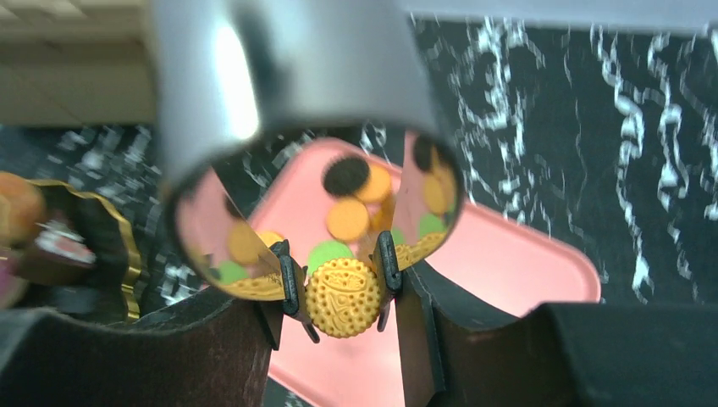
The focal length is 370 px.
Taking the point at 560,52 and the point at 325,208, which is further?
the point at 560,52

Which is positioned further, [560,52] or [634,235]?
[560,52]

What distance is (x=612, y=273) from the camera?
32.8cm

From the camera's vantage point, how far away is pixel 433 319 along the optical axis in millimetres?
79

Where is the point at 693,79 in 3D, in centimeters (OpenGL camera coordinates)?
(36.9, 14.1, -40.2)

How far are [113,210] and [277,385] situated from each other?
226 millimetres

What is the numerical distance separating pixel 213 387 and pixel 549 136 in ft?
1.322

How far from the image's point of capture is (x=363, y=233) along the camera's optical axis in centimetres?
34.7

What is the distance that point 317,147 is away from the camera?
38.9 centimetres

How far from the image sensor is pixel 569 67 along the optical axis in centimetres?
41.8

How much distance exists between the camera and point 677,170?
362 millimetres

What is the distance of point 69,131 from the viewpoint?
42.4 centimetres

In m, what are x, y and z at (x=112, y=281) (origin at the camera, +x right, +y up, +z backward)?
(-0.237, -0.071, -0.348)

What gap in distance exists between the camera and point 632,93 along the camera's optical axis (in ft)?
1.311

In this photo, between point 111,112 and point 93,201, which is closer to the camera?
point 93,201

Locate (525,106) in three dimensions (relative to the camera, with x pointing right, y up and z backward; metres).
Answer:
(0.182, 0.111, -0.402)

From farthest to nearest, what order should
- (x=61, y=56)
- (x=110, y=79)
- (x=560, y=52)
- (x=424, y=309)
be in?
(x=560, y=52), (x=110, y=79), (x=61, y=56), (x=424, y=309)

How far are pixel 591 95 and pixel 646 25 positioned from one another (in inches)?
5.07

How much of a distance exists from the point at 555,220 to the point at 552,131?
10.3 cm

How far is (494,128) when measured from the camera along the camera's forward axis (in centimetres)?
39.3

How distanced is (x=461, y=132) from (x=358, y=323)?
0.322 m

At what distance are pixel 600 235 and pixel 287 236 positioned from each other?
0.974ft

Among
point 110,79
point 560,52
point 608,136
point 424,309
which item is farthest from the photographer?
point 560,52
